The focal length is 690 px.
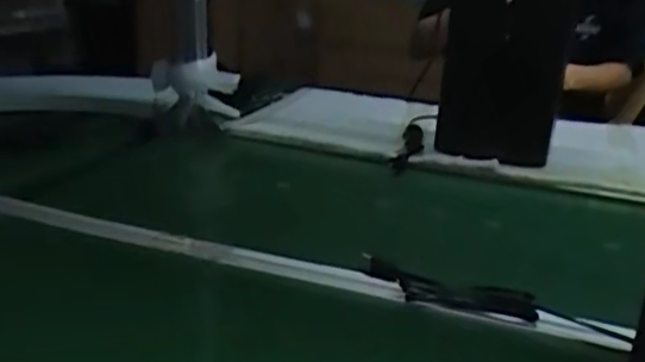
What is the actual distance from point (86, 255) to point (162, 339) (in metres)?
0.156

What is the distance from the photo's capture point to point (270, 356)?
2.818 feet

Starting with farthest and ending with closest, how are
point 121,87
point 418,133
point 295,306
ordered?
point 121,87
point 418,133
point 295,306

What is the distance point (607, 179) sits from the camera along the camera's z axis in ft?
3.750

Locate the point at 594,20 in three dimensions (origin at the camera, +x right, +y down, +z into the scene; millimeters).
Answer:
(631, -371, 1603)

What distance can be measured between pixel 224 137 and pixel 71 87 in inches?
18.56

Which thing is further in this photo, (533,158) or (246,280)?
(533,158)

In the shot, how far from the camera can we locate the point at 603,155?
1.189 m

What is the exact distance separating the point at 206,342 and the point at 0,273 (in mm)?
317

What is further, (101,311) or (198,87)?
(198,87)

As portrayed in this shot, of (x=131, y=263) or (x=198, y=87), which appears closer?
(x=131, y=263)

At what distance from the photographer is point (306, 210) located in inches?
53.63

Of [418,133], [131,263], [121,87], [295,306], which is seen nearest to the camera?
[295,306]

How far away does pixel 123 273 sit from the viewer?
930mm

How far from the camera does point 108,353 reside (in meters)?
0.966

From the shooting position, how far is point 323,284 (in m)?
0.800

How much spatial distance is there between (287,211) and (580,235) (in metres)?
0.576

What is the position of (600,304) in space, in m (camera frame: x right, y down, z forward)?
(0.379, 0.168, 0.943)

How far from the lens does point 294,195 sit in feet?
4.366

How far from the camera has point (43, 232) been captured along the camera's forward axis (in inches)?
37.39

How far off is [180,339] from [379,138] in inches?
21.96

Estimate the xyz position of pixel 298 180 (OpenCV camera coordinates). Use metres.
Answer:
(-0.045, -0.001, 1.288)
